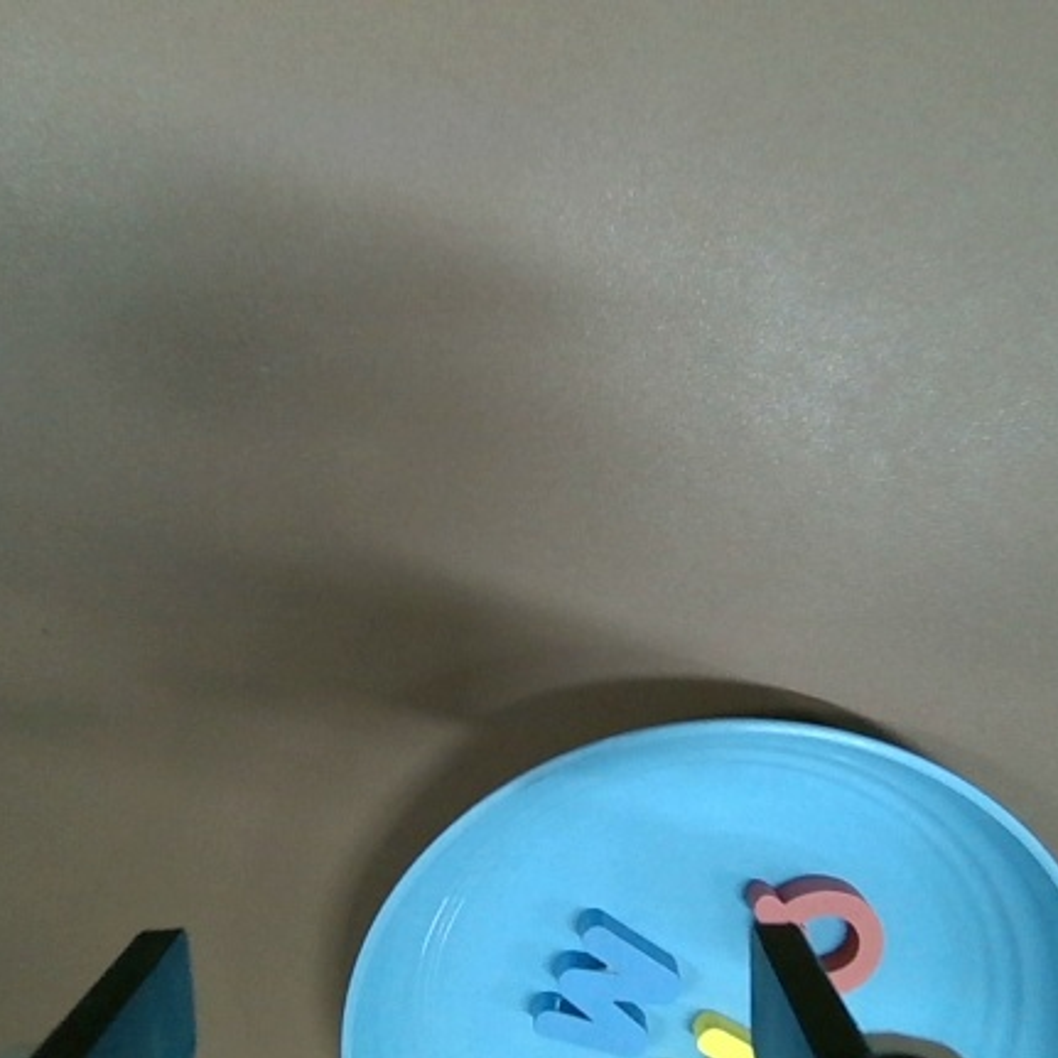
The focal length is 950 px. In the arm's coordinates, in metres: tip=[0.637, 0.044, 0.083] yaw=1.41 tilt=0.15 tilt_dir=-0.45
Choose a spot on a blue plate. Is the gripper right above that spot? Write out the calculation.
Blue plate: pixel (973, 860)
Where the gripper would land: (503, 739)
Error right in the image ≈ 0.121 m
Error up in the image ≈ -0.031 m
Image right, in the arm's axes = (cos(yaw), sin(yaw)) = (cos(1.41), sin(1.41)) = (0.160, 0.987)
Image up, in the arm's axes = (-sin(yaw), cos(yaw)) = (-0.987, 0.160)
Move = error right × image right + error up × image up = 0.121 × (0.160, 0.987) + (-0.031) × (-0.987, 0.160) = (0.050, 0.114) m
Target = tip + move = (0.637, 0.044) + (0.050, 0.114) = (0.687, 0.158) m
Length of the move = √(0.050² + 0.114²) = 0.124 m
Lined up (within 0.02 m)? 0.124 ≥ 0.02, so no
